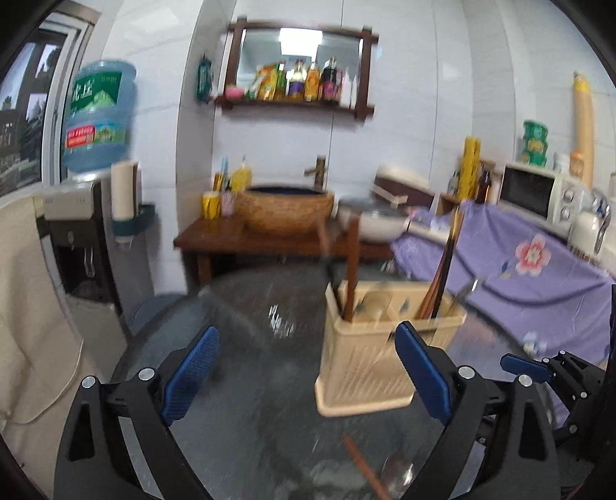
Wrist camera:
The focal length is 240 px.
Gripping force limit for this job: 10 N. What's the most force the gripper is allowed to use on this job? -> 10 N
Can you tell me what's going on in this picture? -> A robot gripper with blue pads is in front of a dark table holding a cream utensil holder and a few utensils, with a wooden counter, a water dispenser and a microwave in the white-tiled room behind.
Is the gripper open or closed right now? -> The gripper is open.
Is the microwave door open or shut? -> The microwave door is shut.
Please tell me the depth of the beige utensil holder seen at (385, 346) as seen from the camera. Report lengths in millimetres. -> 198
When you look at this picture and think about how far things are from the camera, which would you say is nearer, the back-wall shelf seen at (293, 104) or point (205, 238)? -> point (205, 238)
